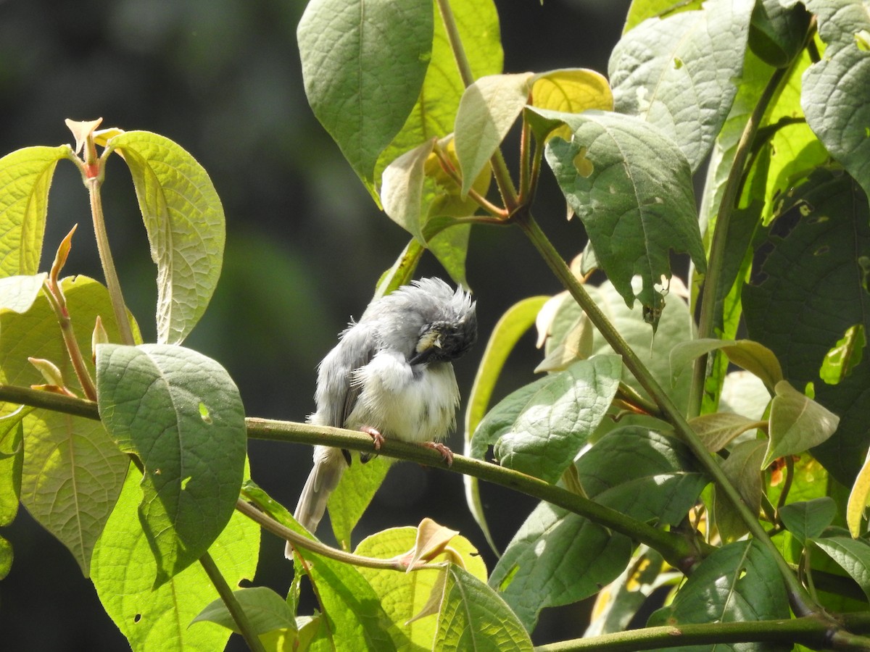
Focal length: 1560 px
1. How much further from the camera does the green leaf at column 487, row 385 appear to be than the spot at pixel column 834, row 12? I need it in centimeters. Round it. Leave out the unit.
9
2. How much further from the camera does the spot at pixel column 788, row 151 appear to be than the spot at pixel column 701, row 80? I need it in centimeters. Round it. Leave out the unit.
7
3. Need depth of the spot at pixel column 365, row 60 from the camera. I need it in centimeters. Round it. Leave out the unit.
44
